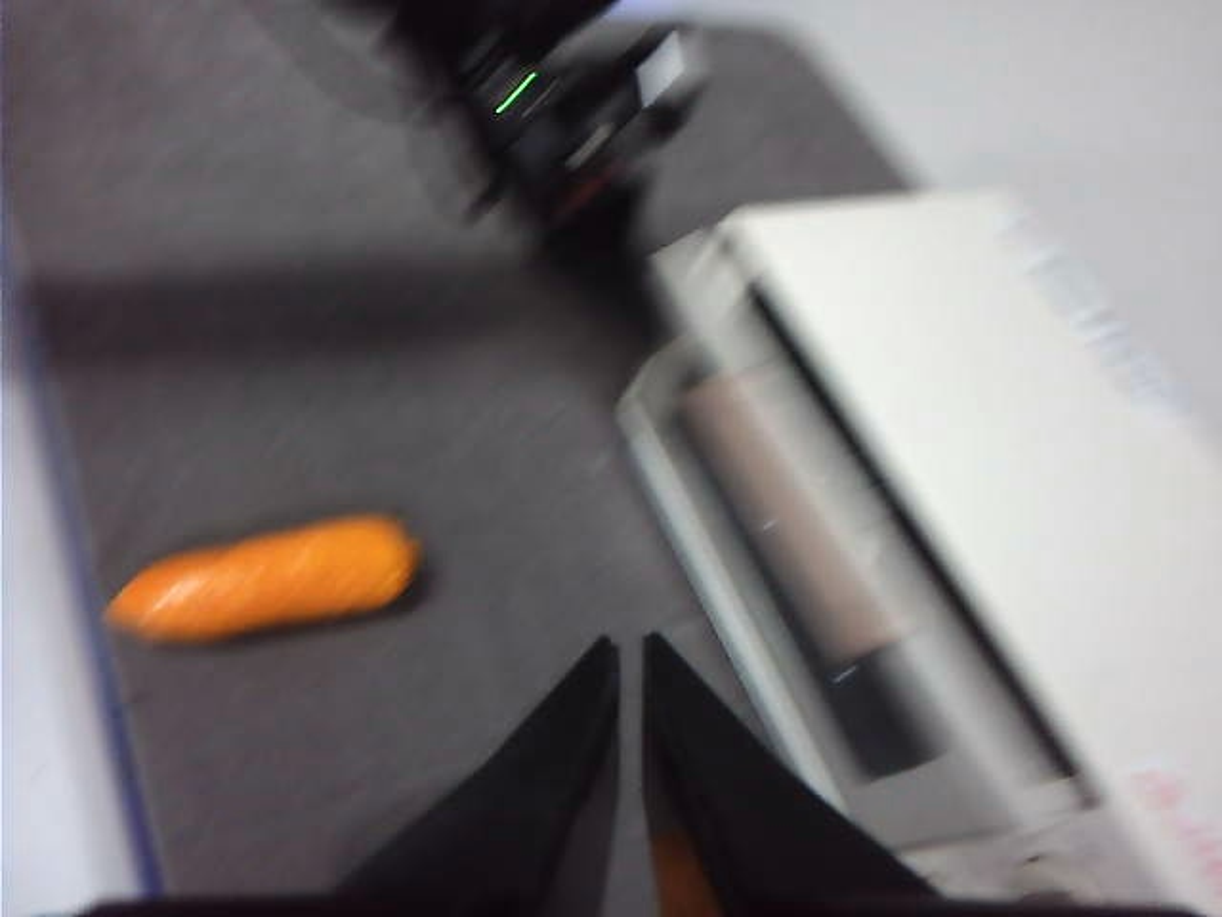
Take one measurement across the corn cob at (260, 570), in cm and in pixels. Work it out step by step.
True size ≈ 4.6 cm
Edge pixels: (254, 537), (272, 629)
Size in pixels = √((272 - 254)² + (629 - 537)²) = 94 px
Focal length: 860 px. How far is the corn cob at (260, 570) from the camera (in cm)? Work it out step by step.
Distance from the camera = focal length · true size / size in pixels = 860 · 4.6 / 94 = 42.1 cm
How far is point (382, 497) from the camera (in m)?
0.50
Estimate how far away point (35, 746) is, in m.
0.38
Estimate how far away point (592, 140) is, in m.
0.41
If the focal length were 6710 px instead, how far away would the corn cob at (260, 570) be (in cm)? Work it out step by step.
Distance from the camera = focal length · true size / size in pixels = 6710 · 4.6 / 94 = 328.4 cm
